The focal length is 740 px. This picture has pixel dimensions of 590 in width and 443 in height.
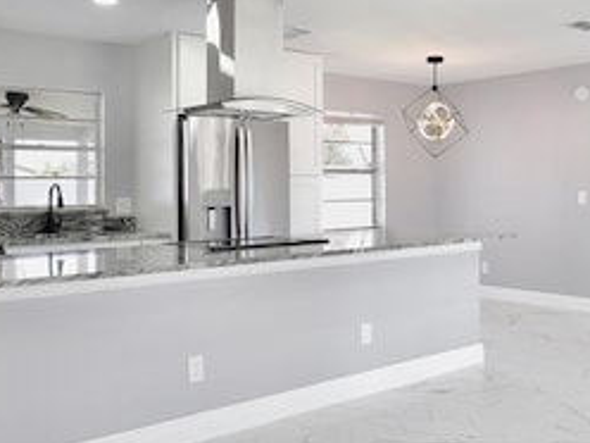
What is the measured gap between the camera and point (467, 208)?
8.00 meters

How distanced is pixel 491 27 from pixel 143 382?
3339 mm

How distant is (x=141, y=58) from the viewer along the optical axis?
5.95 meters

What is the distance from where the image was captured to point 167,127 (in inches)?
220

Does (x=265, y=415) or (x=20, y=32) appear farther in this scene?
(x=20, y=32)

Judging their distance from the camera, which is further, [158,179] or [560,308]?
[560,308]

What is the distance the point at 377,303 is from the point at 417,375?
0.57m

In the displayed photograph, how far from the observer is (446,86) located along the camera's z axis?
8109mm

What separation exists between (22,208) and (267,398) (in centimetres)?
271

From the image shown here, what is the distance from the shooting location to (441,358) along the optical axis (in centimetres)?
480

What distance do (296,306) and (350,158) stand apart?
3.97 meters

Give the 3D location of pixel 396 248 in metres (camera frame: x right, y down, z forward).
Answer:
(0.62, 0.15, 4.43)

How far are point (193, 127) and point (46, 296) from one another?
2290 mm

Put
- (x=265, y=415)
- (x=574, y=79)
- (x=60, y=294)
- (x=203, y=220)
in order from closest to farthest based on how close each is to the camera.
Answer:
(x=60, y=294)
(x=265, y=415)
(x=203, y=220)
(x=574, y=79)

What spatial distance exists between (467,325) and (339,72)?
130 inches

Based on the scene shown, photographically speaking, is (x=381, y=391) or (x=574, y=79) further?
(x=574, y=79)

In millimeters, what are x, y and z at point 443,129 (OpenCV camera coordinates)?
(1479, -911, 7117)

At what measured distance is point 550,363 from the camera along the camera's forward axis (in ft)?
16.4

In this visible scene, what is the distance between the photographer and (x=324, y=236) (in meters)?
5.43

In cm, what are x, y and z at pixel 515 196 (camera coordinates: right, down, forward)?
(230, -27, 748)

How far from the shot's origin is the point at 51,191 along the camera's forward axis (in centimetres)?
582

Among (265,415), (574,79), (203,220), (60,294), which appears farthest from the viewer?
(574,79)

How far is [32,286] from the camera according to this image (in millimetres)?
3281
